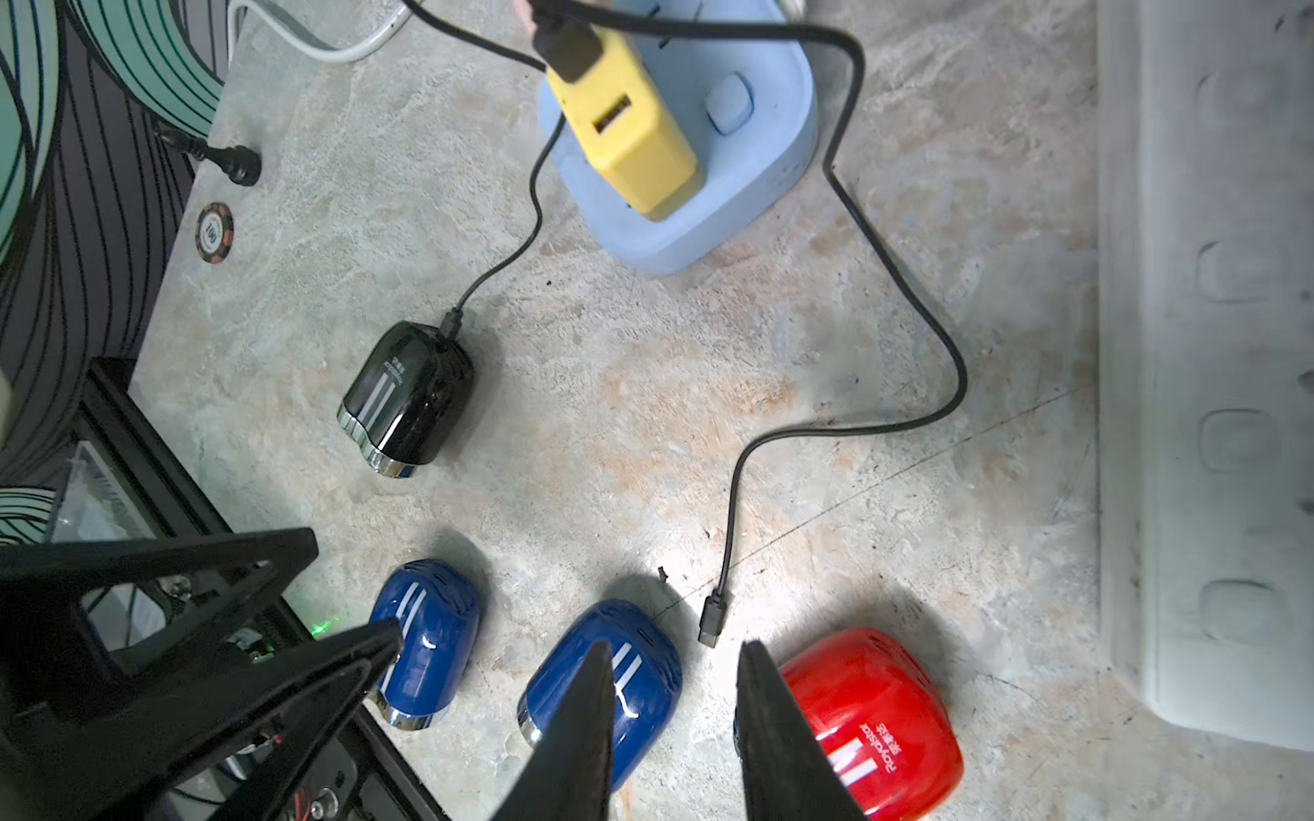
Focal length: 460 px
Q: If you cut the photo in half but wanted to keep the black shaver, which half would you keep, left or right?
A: Left.
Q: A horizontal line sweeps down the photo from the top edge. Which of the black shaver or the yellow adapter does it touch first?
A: The yellow adapter.
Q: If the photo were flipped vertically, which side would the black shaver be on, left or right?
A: Left.
